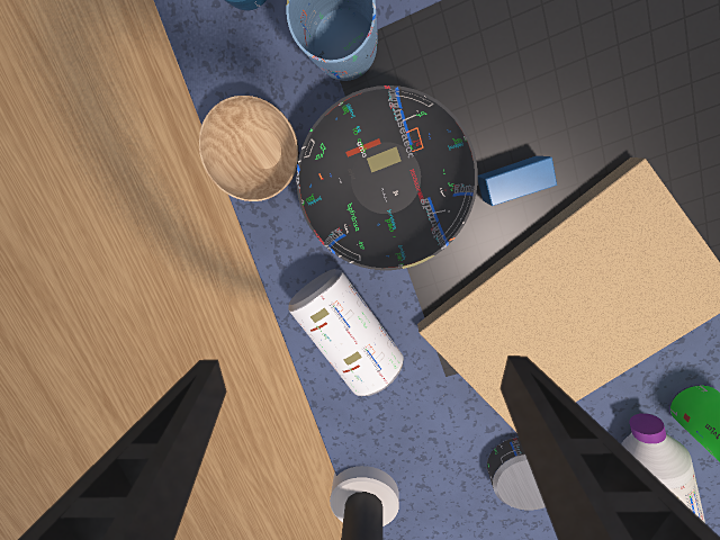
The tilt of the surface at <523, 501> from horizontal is 0 degrees.
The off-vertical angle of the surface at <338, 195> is 50 degrees.
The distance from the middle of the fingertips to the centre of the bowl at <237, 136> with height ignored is 4.9in.
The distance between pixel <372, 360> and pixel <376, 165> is 7.4in.
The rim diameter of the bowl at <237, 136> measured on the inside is 3.3in.
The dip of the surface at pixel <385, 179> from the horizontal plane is 0 degrees.
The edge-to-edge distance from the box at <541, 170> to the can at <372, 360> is 5.9in.
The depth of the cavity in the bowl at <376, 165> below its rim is 2.2in.
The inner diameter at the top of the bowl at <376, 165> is 5.7in.
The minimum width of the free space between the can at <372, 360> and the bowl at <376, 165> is 1.0in.
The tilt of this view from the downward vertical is 19 degrees.
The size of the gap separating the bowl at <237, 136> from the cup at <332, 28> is 1.8in.
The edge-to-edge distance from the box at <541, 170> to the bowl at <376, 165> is 0.7in.
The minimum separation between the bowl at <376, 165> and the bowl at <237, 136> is 0.3in.
